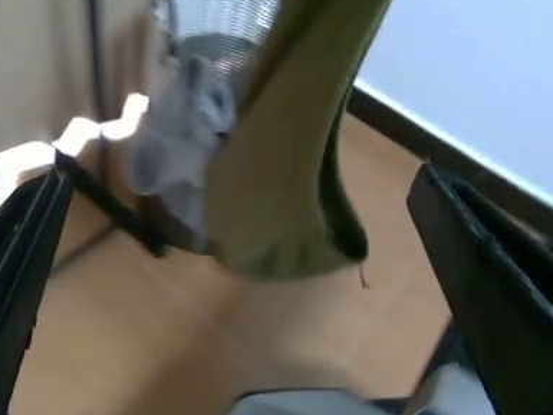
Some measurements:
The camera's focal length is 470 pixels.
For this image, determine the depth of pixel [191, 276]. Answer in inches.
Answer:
40.0
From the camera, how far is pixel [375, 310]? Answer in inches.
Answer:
43.5
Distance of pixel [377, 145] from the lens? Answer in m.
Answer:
1.463
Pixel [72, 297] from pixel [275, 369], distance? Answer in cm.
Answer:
43.6
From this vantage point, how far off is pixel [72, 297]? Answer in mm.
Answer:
910
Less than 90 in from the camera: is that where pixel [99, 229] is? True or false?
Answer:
true
